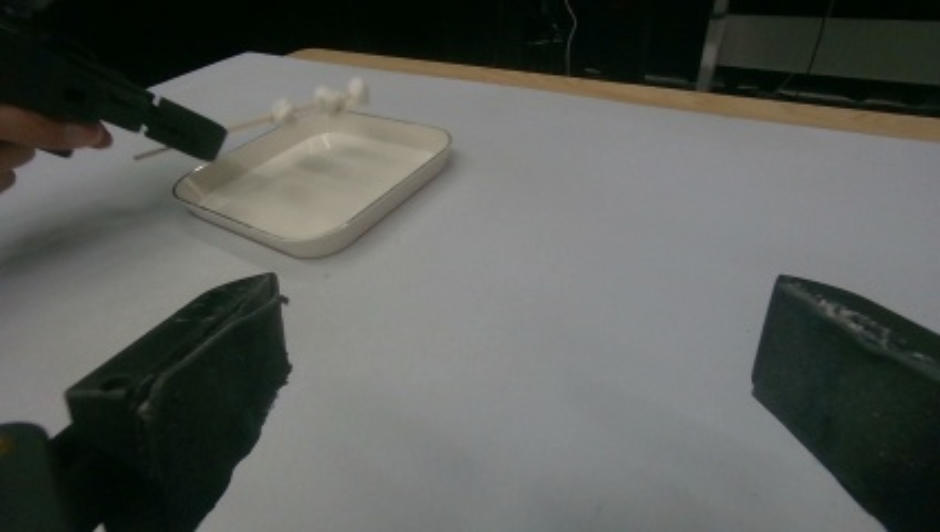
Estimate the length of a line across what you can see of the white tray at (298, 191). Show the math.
Real size ≈ 15.6 cm
Opposite edges: (228, 229), (433, 127)
Apparent size = √((433 − 228)² + (229 − 127)²) = 229 px
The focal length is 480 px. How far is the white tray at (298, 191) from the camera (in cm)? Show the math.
Distance from the camera = focal length × real size / apparent size = 480 × 15.6 / 229 = 32.7 cm
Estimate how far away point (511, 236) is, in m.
0.27
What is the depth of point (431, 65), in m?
0.60
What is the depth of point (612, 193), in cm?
29.7
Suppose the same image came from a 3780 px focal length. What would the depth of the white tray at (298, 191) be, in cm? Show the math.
Distance from the camera = focal length × real size / apparent size = 3780 × 15.6 / 229 = 257.5 cm
